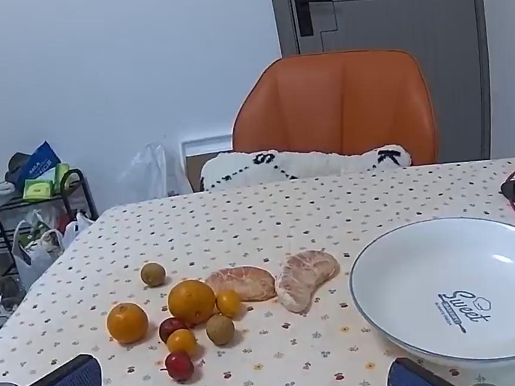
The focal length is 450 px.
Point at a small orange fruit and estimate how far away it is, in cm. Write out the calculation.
Pixel: (127, 323)
Edges: (127, 302), (127, 344)
Size in the image = 344 − 302 = 42 px
Physical size ≈ 3.9 cm
Distance from the camera = focal length × physical size / size in the image = 450 × 3.9 / 42 = 41.8 cm
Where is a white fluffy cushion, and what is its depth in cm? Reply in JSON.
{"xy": [234, 169], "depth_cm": 98.6}
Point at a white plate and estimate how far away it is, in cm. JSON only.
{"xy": [457, 290], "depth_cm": 37.6}
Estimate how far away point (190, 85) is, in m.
1.80
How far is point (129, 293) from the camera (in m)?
0.49
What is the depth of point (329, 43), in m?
1.65
